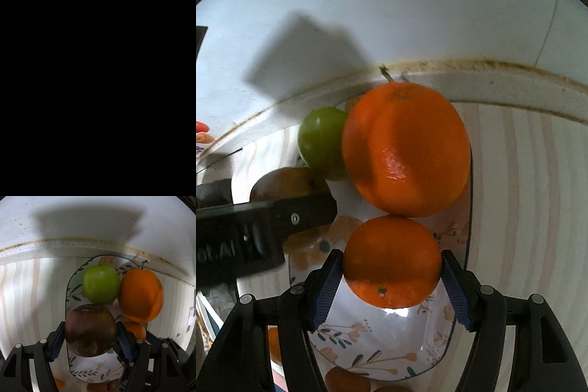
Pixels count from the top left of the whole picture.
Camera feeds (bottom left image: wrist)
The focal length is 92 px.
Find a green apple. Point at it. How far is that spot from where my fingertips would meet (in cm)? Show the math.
Where the fingertips would meet: at (90, 322), depth ≈ 13.1 cm
Green apple: at (100, 284), depth ≈ 10.5 cm
Ahead = object depth − fingertip depth = 10.5 − 13.1 = -2.6 cm
Right of the fingertips ≈ 1.2 cm
Down from the fingertips ≈ -5.1 cm
Total distance = √(ahead² + right² + down²) = √((-2.6)² + 1.2² + (-5.1)²) = 5.8 cm
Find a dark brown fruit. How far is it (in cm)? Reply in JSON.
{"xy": [90, 330], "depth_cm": 8.2}
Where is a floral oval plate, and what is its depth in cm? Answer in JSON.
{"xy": [97, 372], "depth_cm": 16.5}
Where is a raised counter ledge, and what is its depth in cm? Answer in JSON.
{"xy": [60, 247], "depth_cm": 11.0}
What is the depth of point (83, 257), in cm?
14.9
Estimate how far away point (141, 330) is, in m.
0.123
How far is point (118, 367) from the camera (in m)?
0.172
